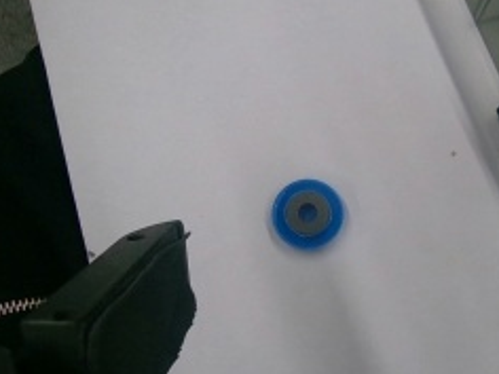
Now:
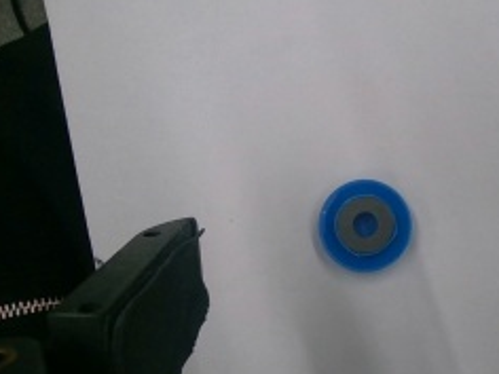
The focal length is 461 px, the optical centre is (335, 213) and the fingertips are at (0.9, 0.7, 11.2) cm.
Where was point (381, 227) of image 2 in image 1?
[320, 214]
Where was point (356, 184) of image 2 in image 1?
[300, 183]
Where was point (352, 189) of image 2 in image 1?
[296, 186]
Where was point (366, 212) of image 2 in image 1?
[308, 203]
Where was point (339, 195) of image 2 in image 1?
[287, 191]
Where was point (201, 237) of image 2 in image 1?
[188, 240]
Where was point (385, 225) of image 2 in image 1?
[323, 213]
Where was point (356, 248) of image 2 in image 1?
[301, 230]
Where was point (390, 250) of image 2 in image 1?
[327, 232]
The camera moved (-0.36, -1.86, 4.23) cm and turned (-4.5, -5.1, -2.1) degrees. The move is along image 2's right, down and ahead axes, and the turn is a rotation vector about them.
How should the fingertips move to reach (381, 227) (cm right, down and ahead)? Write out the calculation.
In image 1: (320, 214)
Lens distortion: small
Corrected for the turn = (320, 214) rotated by (4.5, 5.1, 2.1) degrees = (362, 178)
Shift in y = 178 − 227 = -49 px
Pixels from centre = 178 − 213 = -35 px
Depth = (focal length × move down − pixels from centre × move ahead) / shift = (461 × (-1.86) − (-35) × 4.23) / (-49) = (-857.46 − (-148.05)) / (-49) = -709.41 / (-49) = 14.5 cm
Right of the camera = (x − centre x) × depth / focal length = (381 − 335) × 14.5 / 461 = 1.4 cm
Down from the camera = (y − centre y) × depth / focal length = (227 − 213) × 14.5 / 461 = 0.4 cm
Offset = (right, down, depth) − fingertips = (1.4, 0.4, 14.5) − (0.9, 0.7, 11.2) = (0.5, -0.3, 3.3) cm
Between the fingers? no
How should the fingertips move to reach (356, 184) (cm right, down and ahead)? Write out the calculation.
In image 1: (300, 183)
Lens distortion: small
Corrected for the turn = (300, 183) rotated by (4.5, 5.1, 2.1) degrees = (343, 146)
Shift in y = 146 − 184 = -38 px
Pixels from centre = 146 − 213 = -67 px
Depth = (focal length × move down − pixels from centre × move ahead) / shift = (461 × (-1.86) − (-67) × 4.23) / (-38) = (-857.46 − (-283.41)) / (-38) = -574.05 / (-38) = 15.1 cm
Right of the camera = (x − centre x) × depth / focal length = (356 − 335) × 15.1 / 461 = 0.7 cm
Down from the camera = (y − centre y) × depth / focal length = (184 − 213) × 15.1 / 461 = -0.9 cm
Offset = (right, down, depth) − fingertips = (0.7, -0.9, 15.1) − (0.9, 0.7, 11.2) = (-0.2, -1.6, 3.9) cm
Between the fingers? no
